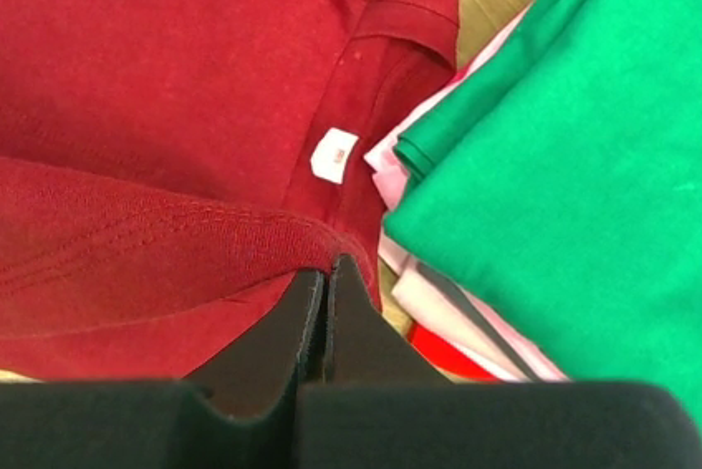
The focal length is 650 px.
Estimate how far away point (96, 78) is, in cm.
28.0
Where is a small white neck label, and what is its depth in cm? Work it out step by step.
Position in the image: (330, 154)
Opposite edges: (323, 177), (341, 129)
Span in pixels = √((341 − 323)² + (177 − 129)²) = 51 px
Physical span ≈ 2.5 cm
Depth = focal length × physical span ÷ span in pixels = 650 × 2.5 ÷ 51 = 31.9 cm
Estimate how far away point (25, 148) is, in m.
0.272
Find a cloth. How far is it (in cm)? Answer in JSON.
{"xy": [658, 229], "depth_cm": 28.6}
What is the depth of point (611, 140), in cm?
28.9
